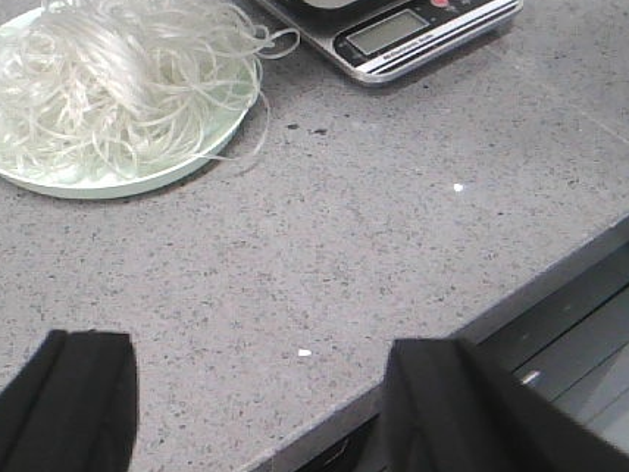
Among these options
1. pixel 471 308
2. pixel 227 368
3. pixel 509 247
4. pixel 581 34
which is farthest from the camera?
pixel 581 34

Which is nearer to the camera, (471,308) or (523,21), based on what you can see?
(471,308)

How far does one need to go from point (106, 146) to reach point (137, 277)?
0.242 ft

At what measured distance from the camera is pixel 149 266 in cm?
36.9

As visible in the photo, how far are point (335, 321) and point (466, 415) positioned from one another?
258mm

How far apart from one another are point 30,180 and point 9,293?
0.203 feet

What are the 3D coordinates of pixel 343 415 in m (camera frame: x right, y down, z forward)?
(0.013, 0.081, 0.332)

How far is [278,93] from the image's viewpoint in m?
0.459

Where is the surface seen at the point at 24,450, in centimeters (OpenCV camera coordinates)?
(-3.3, 2.5, 8.2)

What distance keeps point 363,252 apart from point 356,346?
0.187 ft

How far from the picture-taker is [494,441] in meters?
0.092

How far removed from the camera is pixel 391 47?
458mm

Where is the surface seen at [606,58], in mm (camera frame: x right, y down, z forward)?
(193, -118, 493)

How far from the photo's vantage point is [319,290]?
0.365 m

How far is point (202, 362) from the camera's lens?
0.336m

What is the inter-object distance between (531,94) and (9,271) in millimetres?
330

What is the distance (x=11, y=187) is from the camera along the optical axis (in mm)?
399

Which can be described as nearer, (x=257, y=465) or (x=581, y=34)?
(x=257, y=465)

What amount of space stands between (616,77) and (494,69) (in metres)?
0.077

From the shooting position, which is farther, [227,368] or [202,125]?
[202,125]

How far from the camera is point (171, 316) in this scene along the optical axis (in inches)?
13.82

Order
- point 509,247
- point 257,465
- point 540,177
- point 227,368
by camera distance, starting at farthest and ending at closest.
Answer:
1. point 540,177
2. point 509,247
3. point 227,368
4. point 257,465

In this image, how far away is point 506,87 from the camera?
0.471m
